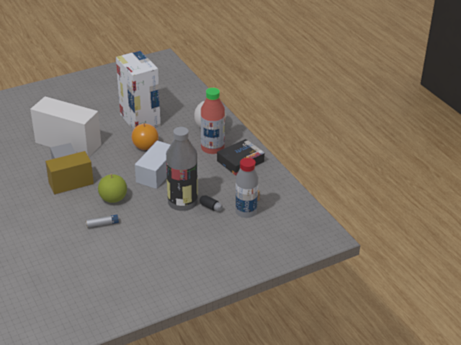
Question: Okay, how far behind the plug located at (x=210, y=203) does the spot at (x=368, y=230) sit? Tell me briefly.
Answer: That's about 1.12 m.

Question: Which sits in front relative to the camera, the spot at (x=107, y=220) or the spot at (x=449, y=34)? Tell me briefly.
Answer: The spot at (x=107, y=220) is closer to the camera.

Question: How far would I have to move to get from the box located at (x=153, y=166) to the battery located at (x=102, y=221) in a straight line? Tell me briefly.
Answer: They're about 0.17 m apart.

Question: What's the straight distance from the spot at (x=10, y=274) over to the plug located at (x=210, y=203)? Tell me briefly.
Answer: Estimated: 0.43 m.

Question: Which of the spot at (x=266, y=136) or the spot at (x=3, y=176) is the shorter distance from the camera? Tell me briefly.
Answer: The closer one is the spot at (x=3, y=176).

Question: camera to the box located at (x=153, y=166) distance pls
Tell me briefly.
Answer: Around 1.85 m.

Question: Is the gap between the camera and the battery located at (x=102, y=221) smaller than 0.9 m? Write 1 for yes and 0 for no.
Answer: 0

